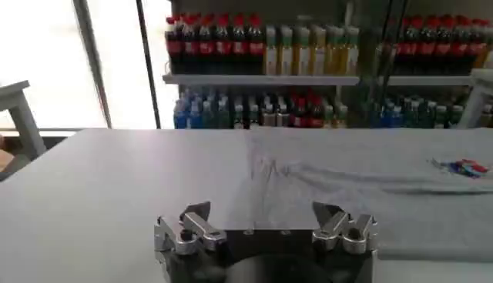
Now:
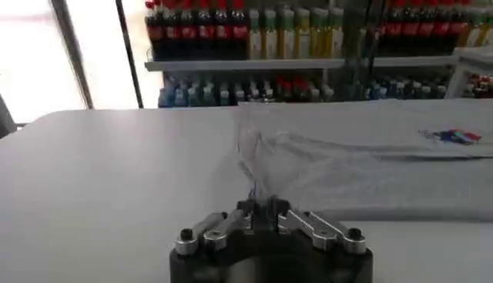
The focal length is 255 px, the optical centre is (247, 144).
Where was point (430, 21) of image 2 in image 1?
[446, 42]
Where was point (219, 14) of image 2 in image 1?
[236, 31]
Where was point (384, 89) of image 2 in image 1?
[399, 107]
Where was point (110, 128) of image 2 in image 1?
[137, 149]
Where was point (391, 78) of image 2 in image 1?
[406, 96]
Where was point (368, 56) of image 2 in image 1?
[383, 74]
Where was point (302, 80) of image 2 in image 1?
[316, 95]
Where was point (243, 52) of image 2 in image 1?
[258, 68]
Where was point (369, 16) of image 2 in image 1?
[385, 35]
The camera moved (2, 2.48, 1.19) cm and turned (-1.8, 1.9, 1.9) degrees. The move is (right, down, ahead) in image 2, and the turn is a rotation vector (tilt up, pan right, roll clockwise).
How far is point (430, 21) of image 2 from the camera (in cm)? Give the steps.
In image 1: (446, 42)
Lens distortion: small
With the camera's turn undone = (446, 42) rotated by (1.8, -1.9, -1.9) degrees = (432, 29)
Parallax in y = 29 - 21 = 8 px, too small to triangulate
Depth by eye: about 110.2 cm
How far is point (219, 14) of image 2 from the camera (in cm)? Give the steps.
In image 1: (236, 31)
Lens distortion: small
With the camera's turn undone = (236, 31) rotated by (1.8, -1.9, -1.9) degrees = (223, 22)
Parallax in y = 22 - 14 = 8 px, too small to triangulate
Depth by eye: about 105.9 cm
